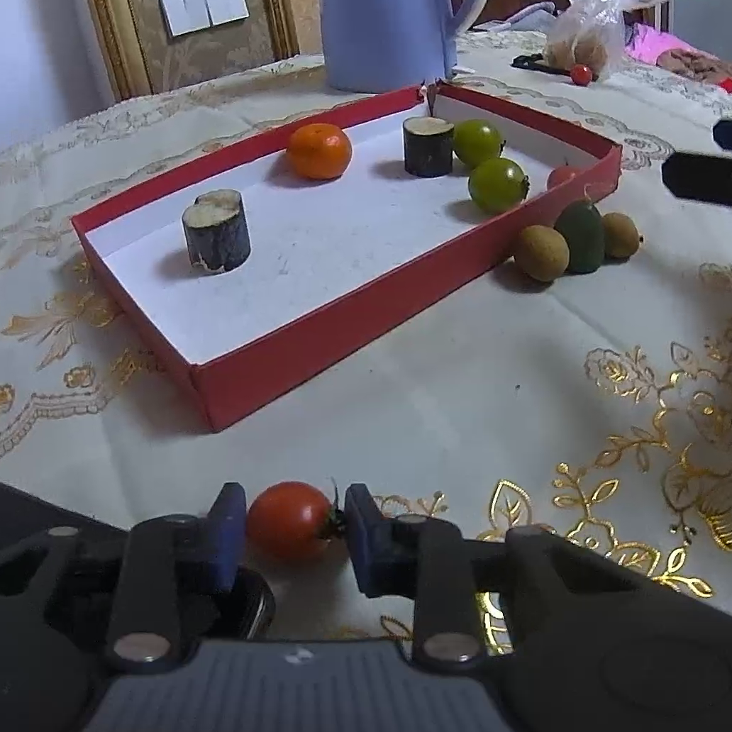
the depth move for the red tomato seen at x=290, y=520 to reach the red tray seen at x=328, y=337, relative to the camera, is farther
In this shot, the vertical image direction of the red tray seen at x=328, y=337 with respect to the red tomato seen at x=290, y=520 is up.
